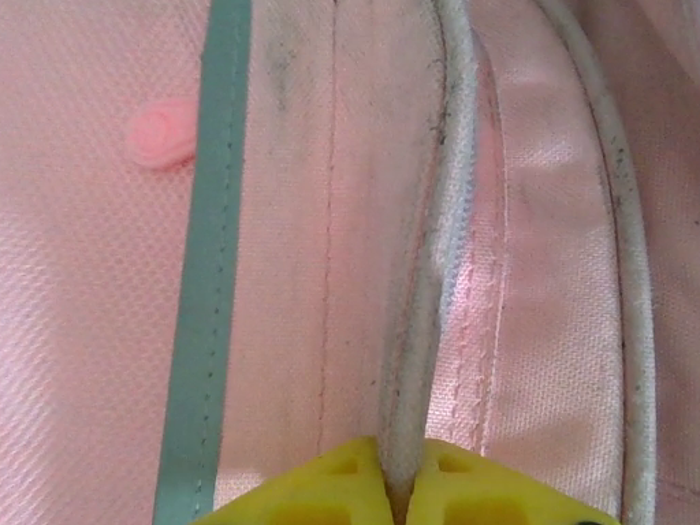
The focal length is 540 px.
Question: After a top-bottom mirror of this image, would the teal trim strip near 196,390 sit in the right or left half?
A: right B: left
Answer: B

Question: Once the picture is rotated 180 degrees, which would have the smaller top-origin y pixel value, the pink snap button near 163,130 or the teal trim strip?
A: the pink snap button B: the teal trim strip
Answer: B

